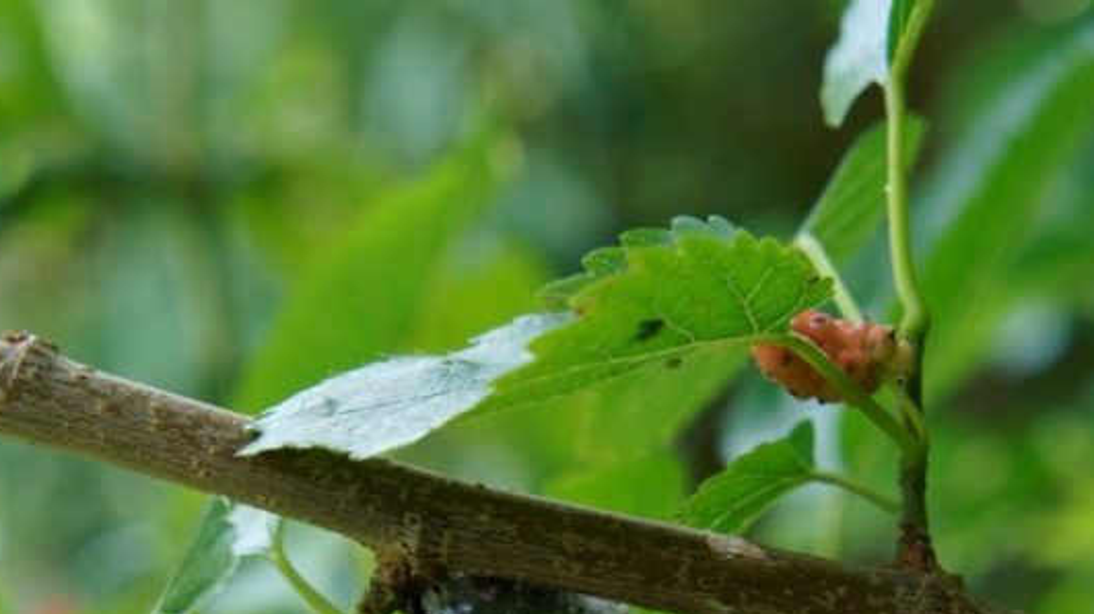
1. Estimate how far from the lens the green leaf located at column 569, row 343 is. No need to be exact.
0.25 meters
